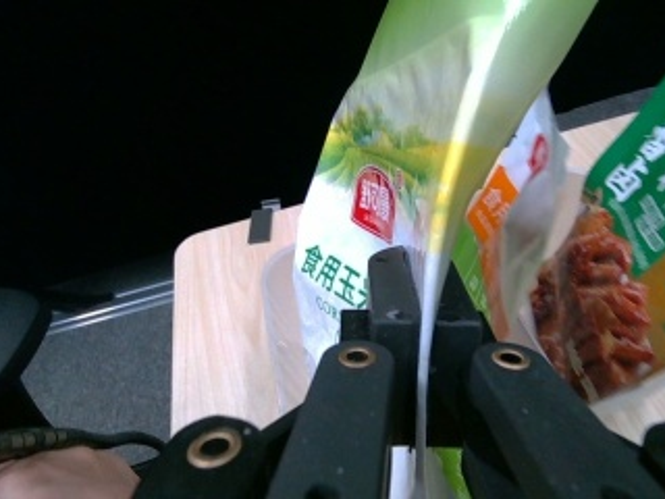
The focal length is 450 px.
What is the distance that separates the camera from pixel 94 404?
1.070 metres

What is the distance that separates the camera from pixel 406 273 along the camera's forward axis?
94mm

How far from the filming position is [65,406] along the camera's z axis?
1.076 m

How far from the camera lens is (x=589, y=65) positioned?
3.620 feet

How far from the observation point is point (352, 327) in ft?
0.286

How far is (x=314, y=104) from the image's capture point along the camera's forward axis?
913 millimetres

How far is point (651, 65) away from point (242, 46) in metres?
1.074

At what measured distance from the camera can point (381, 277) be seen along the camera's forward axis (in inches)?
3.63

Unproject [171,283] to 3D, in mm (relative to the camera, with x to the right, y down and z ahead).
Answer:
(-440, 95, 1273)

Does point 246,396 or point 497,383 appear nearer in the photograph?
point 497,383

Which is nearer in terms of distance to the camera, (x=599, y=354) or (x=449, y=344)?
(x=449, y=344)

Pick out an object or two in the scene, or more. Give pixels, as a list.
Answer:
- orange label (518,192)

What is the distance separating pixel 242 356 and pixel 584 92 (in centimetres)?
120.9

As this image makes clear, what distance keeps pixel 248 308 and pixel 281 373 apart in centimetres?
10.6

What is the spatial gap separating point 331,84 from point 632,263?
0.756 m

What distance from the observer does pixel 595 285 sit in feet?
0.836

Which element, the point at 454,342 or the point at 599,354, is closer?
the point at 454,342

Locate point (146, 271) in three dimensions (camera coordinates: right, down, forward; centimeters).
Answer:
(-49.6, 5.9, 124.5)
